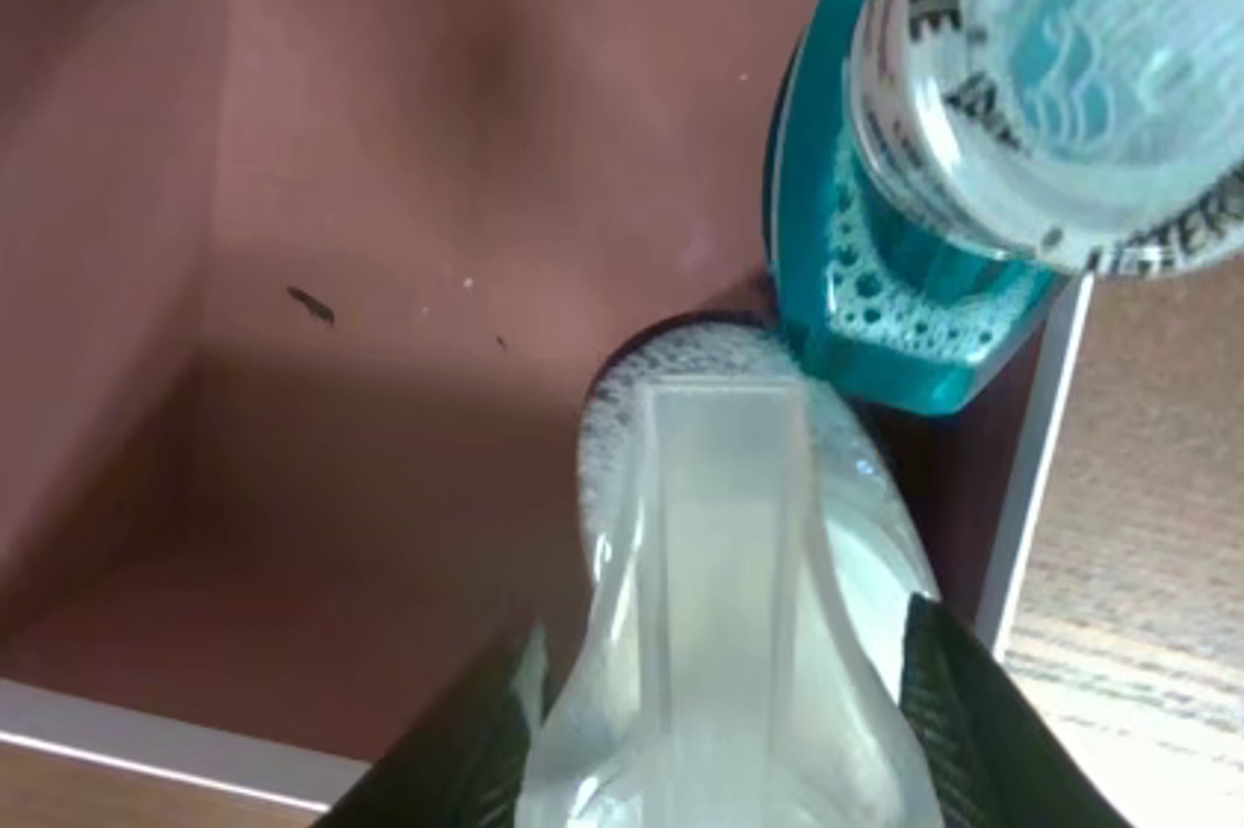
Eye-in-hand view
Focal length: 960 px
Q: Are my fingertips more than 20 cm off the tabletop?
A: No.
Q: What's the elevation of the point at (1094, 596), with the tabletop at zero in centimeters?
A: Approx. 0.0 cm.
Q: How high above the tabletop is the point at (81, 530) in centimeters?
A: Approx. 4.6 cm.
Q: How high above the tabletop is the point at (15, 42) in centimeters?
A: Approx. 7.4 cm.
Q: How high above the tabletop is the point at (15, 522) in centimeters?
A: Approx. 6.8 cm.
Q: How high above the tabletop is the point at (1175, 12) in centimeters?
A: Approx. 17.6 cm.
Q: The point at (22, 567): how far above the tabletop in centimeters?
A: Approx. 6.6 cm.
